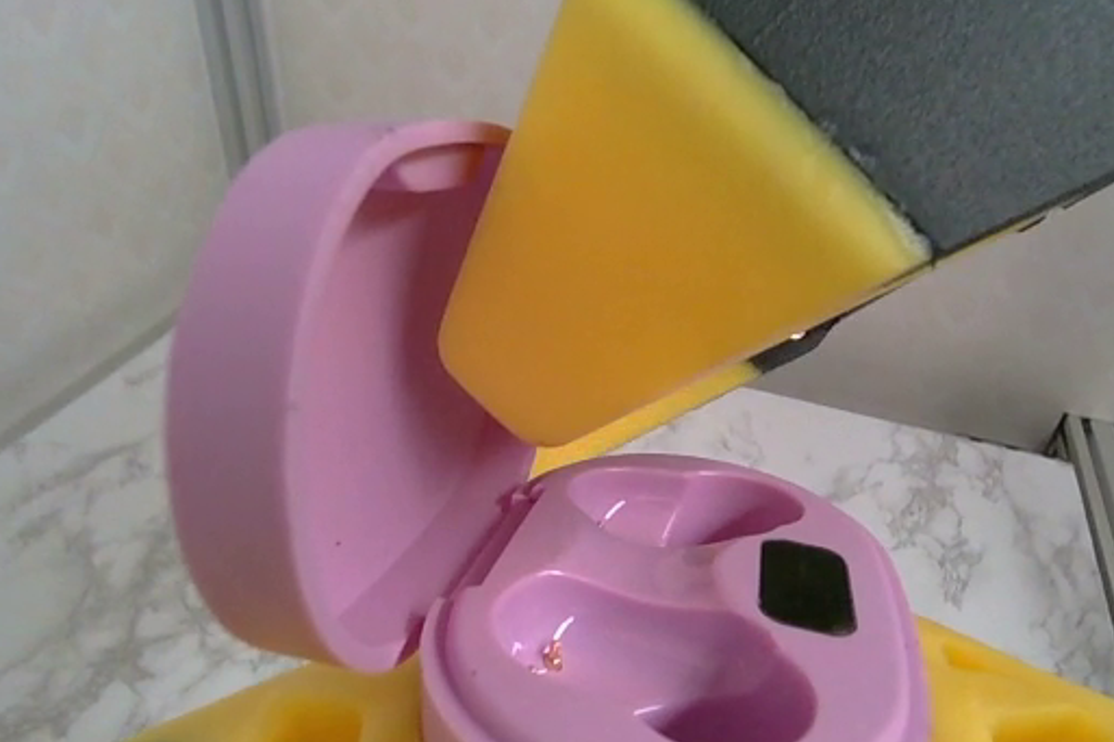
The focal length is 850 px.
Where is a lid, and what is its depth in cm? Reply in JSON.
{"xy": [339, 478], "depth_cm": 6.8}
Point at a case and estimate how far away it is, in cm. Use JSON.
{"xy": [672, 695], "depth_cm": 6.5}
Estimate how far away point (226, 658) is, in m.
0.432
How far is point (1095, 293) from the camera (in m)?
0.654
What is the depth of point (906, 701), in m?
0.061
